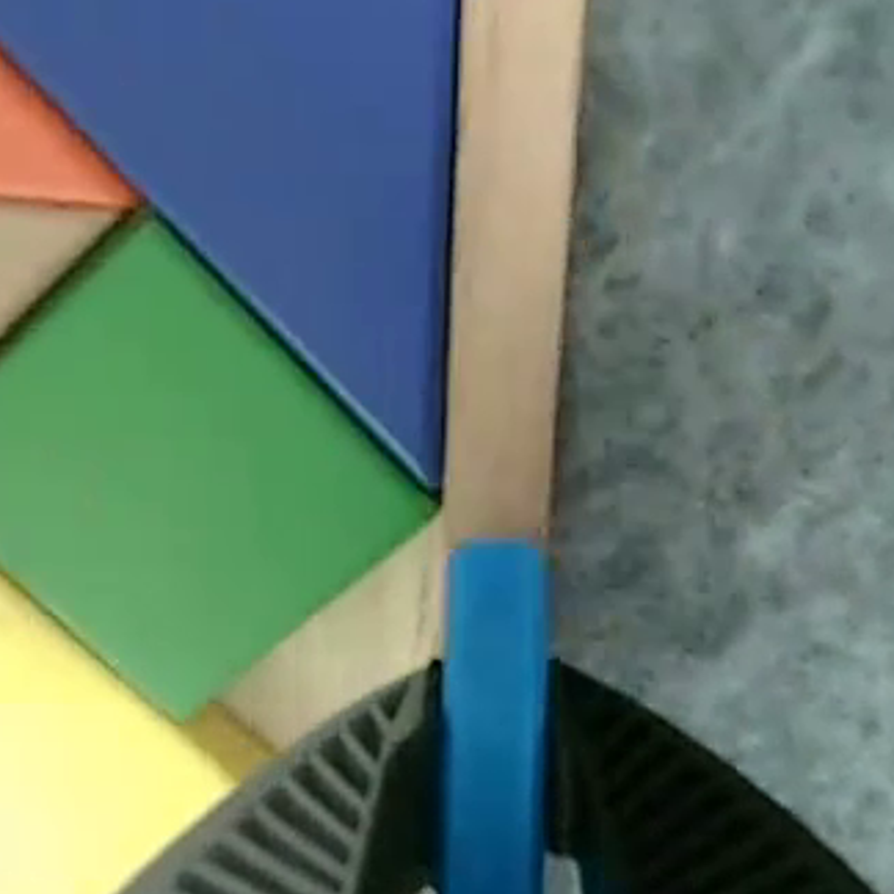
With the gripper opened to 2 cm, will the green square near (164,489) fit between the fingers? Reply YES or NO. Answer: NO
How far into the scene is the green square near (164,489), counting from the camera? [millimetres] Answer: Approximately 113 mm.
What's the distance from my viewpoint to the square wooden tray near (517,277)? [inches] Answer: About 4.2 in from the camera.
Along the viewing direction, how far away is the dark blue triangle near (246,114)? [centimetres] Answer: 9.9 cm or so.
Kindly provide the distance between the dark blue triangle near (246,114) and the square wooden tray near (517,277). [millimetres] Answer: About 25 mm.
